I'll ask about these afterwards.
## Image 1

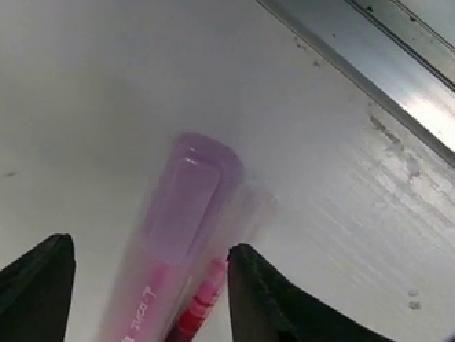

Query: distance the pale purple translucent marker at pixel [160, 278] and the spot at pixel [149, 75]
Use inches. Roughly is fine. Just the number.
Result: 3
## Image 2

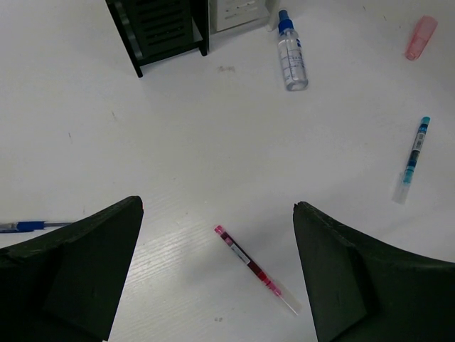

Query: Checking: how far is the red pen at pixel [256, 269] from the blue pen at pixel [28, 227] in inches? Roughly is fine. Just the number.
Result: 11
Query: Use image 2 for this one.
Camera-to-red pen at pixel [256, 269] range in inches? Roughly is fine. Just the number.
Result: 13
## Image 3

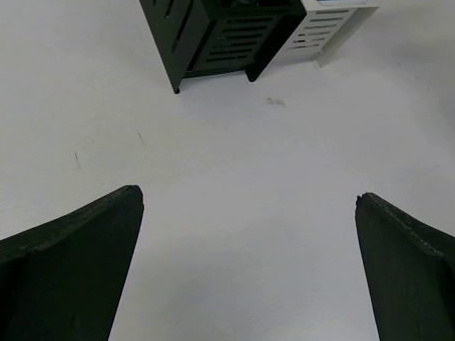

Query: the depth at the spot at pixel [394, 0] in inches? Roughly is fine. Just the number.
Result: 26
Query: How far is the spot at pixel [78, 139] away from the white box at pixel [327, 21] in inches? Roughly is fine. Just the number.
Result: 11
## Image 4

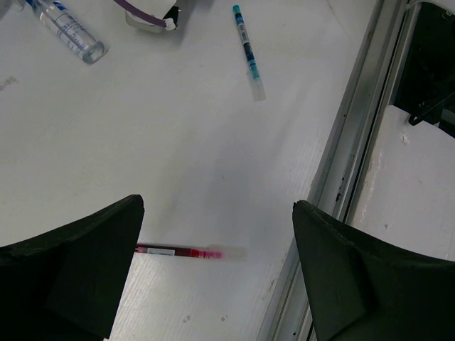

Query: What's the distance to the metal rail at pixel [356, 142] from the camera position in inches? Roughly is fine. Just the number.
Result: 15
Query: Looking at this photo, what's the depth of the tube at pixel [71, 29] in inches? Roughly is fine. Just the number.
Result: 12
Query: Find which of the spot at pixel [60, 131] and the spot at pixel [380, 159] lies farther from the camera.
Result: spot at pixel [380, 159]
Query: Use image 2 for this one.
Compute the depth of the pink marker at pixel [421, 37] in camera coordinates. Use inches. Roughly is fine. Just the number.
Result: 17
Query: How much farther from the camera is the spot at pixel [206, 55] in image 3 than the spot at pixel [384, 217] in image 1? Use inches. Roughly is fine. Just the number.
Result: 8
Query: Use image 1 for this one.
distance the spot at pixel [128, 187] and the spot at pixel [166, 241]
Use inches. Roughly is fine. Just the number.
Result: 1
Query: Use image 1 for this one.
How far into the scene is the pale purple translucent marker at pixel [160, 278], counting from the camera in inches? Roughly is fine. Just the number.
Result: 8
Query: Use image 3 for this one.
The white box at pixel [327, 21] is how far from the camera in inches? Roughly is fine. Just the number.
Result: 17
